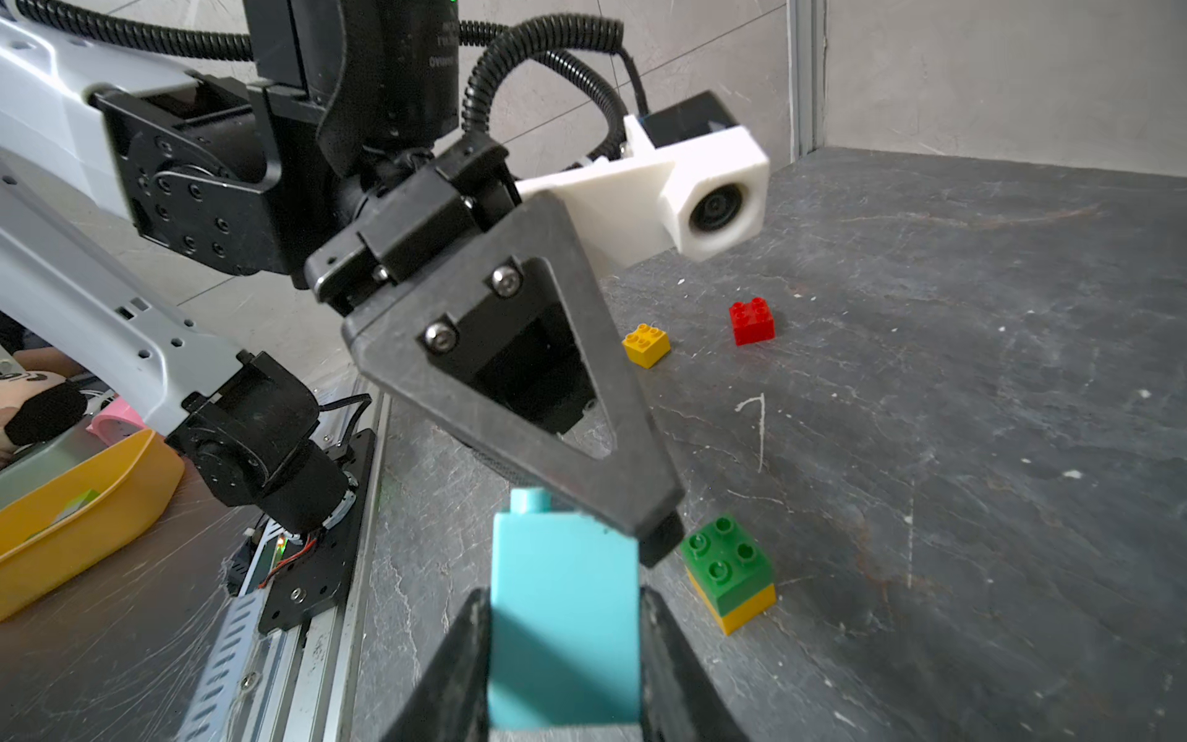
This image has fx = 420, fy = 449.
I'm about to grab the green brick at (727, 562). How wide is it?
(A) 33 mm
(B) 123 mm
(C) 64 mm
A

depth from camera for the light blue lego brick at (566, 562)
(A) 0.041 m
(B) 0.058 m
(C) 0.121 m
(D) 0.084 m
D

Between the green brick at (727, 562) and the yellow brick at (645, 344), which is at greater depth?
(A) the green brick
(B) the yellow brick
B

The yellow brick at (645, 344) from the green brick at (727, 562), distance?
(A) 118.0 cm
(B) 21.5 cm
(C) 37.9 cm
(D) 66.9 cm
B

